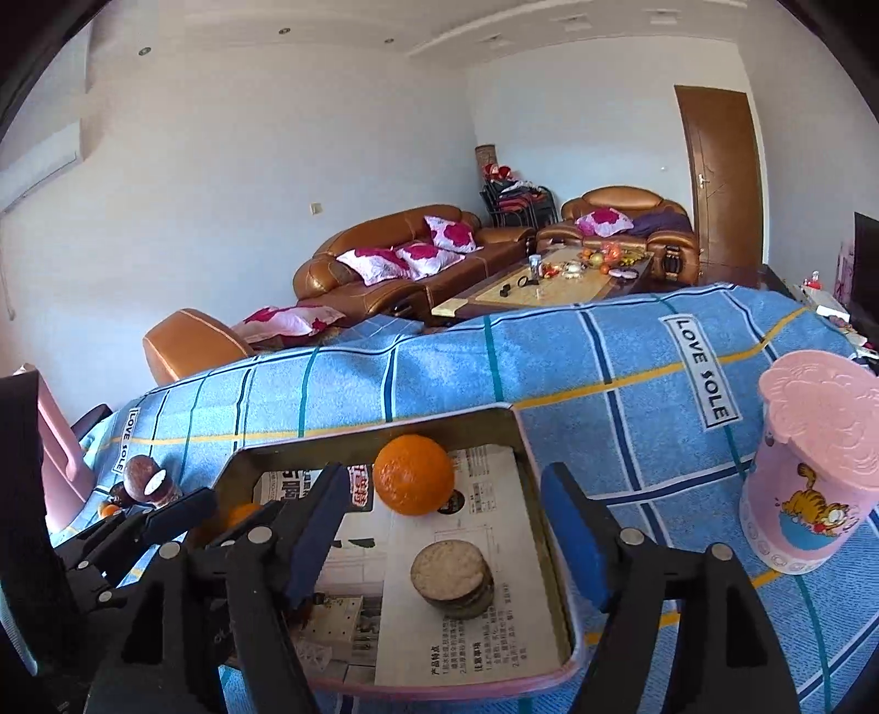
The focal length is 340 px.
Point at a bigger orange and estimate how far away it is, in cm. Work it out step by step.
Pixel: (413, 472)
Edge pixels: (373, 475), (454, 475)
Size in the image = 454 − 373 = 81 px
True size ≈ 4.6 cm
Distance from the camera = focal length × true size ÷ size in the image = 340 × 4.6 ÷ 81 = 19.3 cm
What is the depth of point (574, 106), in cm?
272.3
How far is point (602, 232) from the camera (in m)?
2.624
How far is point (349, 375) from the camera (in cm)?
26.4
